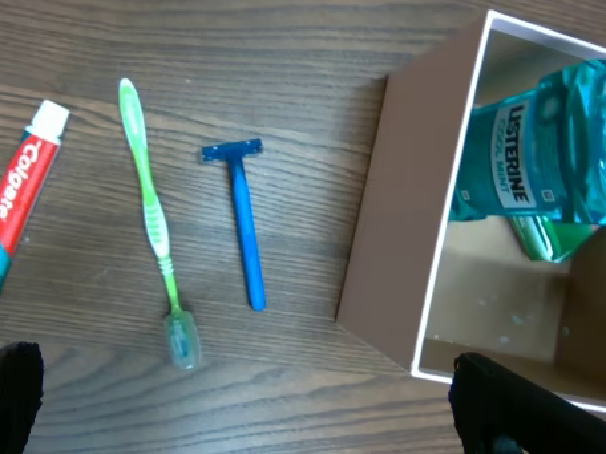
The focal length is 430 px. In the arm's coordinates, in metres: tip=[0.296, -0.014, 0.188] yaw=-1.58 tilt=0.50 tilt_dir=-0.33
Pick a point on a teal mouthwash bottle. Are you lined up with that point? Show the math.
Teal mouthwash bottle: pixel (566, 144)
Where the gripper would land: (192, 271)
Offset right in the picture ≈ 0.158 m
Offset up in the picture ≈ 0.069 m
Picture right, in the arm's axes = (cos(yaw), sin(yaw)) = (cos(-1.58), sin(-1.58)) = (-0.009, -1.000)
Picture up, in the arm's axes = (-sin(yaw), cos(yaw)) = (1.000, -0.009)
Move = offset right × picture right + offset up × picture up = 0.158 × (-0.009, -1.000) + 0.069 × (1.000, -0.009) = (0.068, -0.159) m
Goal = tip + move = (0.296, -0.014) + (0.068, -0.159) = (0.364, -0.173) m
Distance to move = √(0.068² + (-0.159)²) = 0.173 m
Lined up (within 0.02 m)? 0.173 ≥ 0.02, so no
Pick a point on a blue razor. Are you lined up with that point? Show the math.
Blue razor: pixel (230, 153)
Where the gripper would land: (192, 271)
Offset right in the picture ≈ 0.023 m
Offset up in the picture ≈ 0.078 m
Picture right, in the arm's axes = (cos(yaw), sin(yaw)) = (cos(-1.58), sin(-1.58)) = (-0.009, -1.000)
Picture up, in the arm's axes = (-sin(yaw), cos(yaw)) = (1.000, -0.009)
Move = offset right × picture right + offset up × picture up = 0.023 × (-0.009, -1.000) + 0.078 × (1.000, -0.009) = (0.078, -0.024) m
Goal = tip + move = (0.296, -0.014) + (0.078, -0.024) = (0.374, -0.038) m
Distance to move = √(0.078² + (-0.024)²) = 0.082 m
Lined up (within 0.02 m)? 0.082 ≥ 0.02, so no
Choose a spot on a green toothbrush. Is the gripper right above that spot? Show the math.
Green toothbrush: pixel (185, 347)
Where the gripper would land: (192, 271)
Offset right in the picture ≈ -0.005 m
Offset up in the picture ≈ -0.044 m
Picture right, in the arm's axes = (cos(yaw), sin(yaw)) = (cos(-1.58), sin(-1.58)) = (-0.009, -1.000)
Picture up, in the arm's axes = (-sin(yaw), cos(yaw)) = (1.000, -0.009)
Move = offset right × picture right + offset up × picture up = -0.005 × (-0.009, -1.000) + (-0.044) × (1.000, -0.009) = (-0.044, 0.005) m
Goal = tip + move = (0.296, -0.014) + (-0.044, 0.005) = (0.252, -0.009) m
Distance to move = √((-0.044)² + 0.005²) = 0.044 m
Lined up (within 0.02 m)? 0.044 ≥ 0.02, so no
